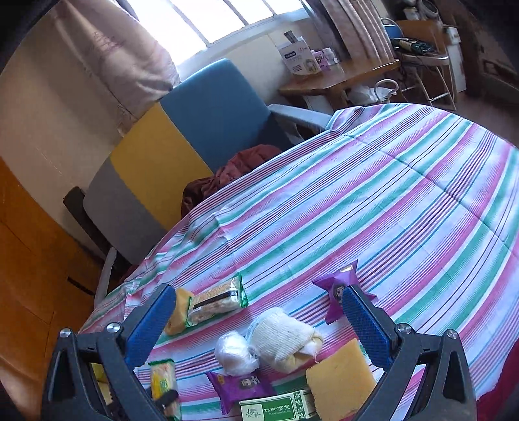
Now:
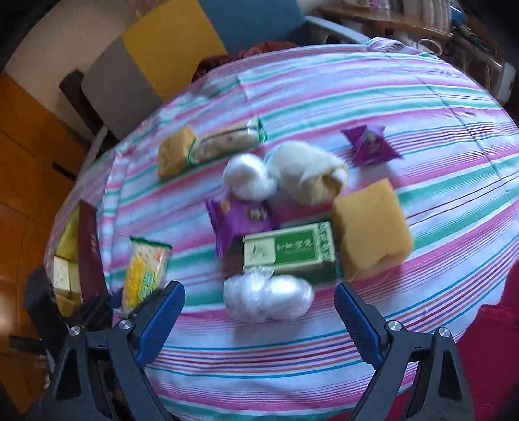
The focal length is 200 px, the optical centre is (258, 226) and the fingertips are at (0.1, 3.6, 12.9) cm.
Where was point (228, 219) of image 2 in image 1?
[224, 389]
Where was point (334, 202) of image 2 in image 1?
[305, 374]
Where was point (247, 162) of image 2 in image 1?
[232, 346]
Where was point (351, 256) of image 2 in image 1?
[321, 417]
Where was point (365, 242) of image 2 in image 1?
[333, 405]
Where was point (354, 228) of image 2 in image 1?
[323, 394]
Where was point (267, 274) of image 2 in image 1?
out of view
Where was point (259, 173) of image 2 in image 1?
[241, 357]
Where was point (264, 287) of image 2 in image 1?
out of view
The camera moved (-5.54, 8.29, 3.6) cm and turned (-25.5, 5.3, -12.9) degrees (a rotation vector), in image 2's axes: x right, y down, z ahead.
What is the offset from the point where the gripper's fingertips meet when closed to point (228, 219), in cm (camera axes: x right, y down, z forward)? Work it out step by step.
Same point in image 1: (224, 389)
Lens distortion: too large to triangulate
Estimated depth ~ 17.1 cm
Right of the camera = (x - centre x) * depth / focal length = (228 - 258) * 17.1 / 200 = -2.6 cm
Down from the camera = (y - centre y) * depth / focal length = (219 - 226) * 17.1 / 200 = -0.6 cm
From the fingertips = (right, down, depth) - fingertips = (-2.6, -0.6, 17.1) - (0.1, 3.6, 12.9) = (-2.7, -4.2, 4.2) cm
Would the fingertips close on that exact spot? no
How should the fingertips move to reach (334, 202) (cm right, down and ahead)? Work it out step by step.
Same point in image 1: (305, 374)
Lens distortion: large, but it mostly cancels out here
With the camera's turn undone = (305, 374) rotated by (25.5, -5.3, 12.9) degrees = (260, 268)
Parallax in x = 260 - 334 = -74 px
Pixels from centre = 260 - 258 = 2 px
Depth = (focal length * move right - pixels from centre * move ahead) / parallax = (200 * (-5.54) - 2 * 3.6) / (-74) = (-1108 - 7.2) / (-74) = -1115.2 / (-74) = 15.1 cm
Right of the camera ~ 6.1 cm
Down from the camera ~ -1.9 cm
From the fingertips = (right, down, depth) - fingertips = (6.1, -1.9, 15.1) - (0.1, 3.6, 12.9) = (6.0, -5.5, 2.2) cm
Would the fingertips close on that exact spot? no
